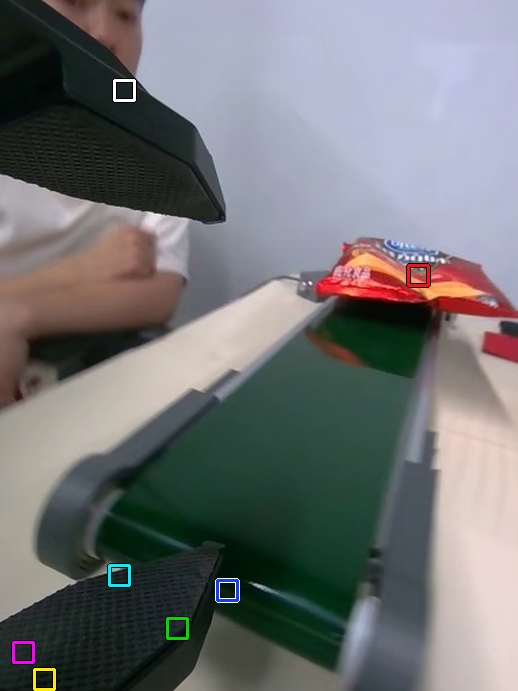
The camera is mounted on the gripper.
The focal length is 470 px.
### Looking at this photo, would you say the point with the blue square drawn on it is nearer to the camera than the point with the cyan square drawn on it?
no

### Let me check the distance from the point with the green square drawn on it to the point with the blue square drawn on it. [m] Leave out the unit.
0.042

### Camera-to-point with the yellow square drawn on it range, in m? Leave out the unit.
0.062

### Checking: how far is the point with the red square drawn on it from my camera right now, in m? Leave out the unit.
0.372

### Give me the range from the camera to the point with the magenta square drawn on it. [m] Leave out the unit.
0.067

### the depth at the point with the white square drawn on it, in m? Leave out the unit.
0.062

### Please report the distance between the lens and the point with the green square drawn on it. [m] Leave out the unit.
0.074

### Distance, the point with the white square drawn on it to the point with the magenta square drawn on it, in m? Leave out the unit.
0.080

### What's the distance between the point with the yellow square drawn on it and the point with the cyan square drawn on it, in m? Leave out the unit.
0.028

